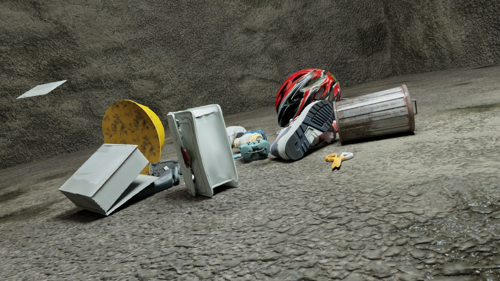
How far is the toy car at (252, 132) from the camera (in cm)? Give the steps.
Opposite edges: (241, 134), (267, 139)
Physical size across the view ~ 9.5 cm
Size in the image = sqrt((267 - 241)**2 + (139 - 134)**2) = 26 px
Focal length ~ 360 px
Distance from the camera = focal length * physical size / size in the image = 360 * 9.5 / 26 = 131.5 cm
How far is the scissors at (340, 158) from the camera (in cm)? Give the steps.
Opposite edges: (326, 161), (353, 154)
Physical size across the view ~ 6.5 cm
Size in the image = sqrt((353 - 326)**2 + (161 - 154)**2) = 28 px
Distance from the camera = focal length * physical size / size in the image = 360 * 6.5 / 28 = 83.6 cm
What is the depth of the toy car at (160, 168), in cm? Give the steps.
Opposite edges: (149, 170), (178, 165)
Physical size across the view ~ 8.9 cm
Size in the image = sqrt((178 - 149)**2 + (170 - 165)**2) = 29 px
Distance from the camera = focal length * physical size / size in the image = 360 * 8.9 / 29 = 110.5 cm
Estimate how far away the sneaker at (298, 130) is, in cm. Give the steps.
Opposite edges: (274, 156), (331, 103)
Physical size across the view ~ 22.2 cm
Size in the image = sqrt((331 - 274)**2 + (156 - 103)**2) = 78 px
Distance from the camera = focal length * physical size / size in the image = 360 * 22.2 / 78 = 102.5 cm
